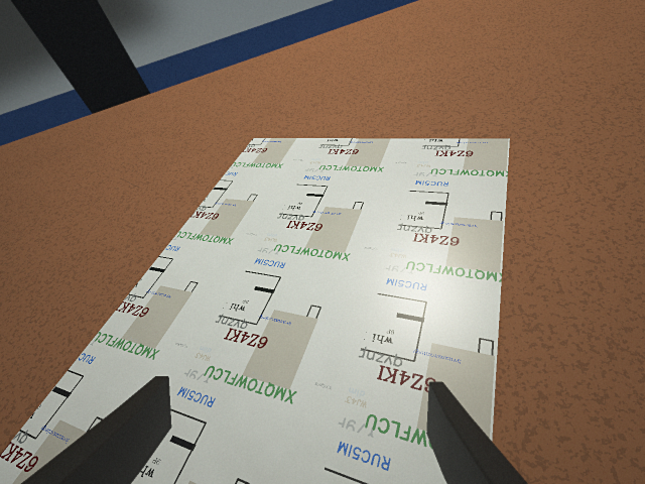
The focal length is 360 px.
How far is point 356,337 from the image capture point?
175 millimetres

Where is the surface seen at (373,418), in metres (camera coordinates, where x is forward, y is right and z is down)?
(0.148, 0.021, 0.072)

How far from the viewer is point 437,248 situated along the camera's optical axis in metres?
0.200

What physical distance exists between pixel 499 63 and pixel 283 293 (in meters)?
0.291

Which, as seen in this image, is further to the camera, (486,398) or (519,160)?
(519,160)

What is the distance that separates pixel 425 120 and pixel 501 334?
18.9 cm

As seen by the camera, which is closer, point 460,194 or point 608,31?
point 460,194

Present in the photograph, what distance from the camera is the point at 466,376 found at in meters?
0.152

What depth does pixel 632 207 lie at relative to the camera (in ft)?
0.627

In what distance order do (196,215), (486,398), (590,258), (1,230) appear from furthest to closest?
(1,230)
(196,215)
(590,258)
(486,398)

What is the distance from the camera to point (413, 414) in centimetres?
14.6

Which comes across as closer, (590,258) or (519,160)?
(590,258)

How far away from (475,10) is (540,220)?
1.149 feet

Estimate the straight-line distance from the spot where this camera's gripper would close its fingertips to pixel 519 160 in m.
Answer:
0.209

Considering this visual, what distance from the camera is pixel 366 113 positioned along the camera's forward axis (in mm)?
319

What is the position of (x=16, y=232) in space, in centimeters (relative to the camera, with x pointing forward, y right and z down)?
(31.1, -26.1, -0.8)

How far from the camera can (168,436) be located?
0.162 metres

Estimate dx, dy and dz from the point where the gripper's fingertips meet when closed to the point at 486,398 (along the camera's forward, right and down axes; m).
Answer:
(0.034, 0.072, 0.013)

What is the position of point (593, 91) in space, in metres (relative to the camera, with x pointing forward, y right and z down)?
(0.268, 0.199, -0.111)

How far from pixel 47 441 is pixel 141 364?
0.050 metres

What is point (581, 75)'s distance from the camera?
0.938 feet

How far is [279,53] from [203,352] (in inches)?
16.30

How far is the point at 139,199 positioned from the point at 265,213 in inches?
4.90

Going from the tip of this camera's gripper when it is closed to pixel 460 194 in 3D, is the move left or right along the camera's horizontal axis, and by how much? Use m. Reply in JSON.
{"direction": "right", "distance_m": 0.093}

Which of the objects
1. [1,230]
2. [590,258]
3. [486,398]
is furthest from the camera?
[1,230]

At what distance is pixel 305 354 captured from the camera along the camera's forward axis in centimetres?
17.4
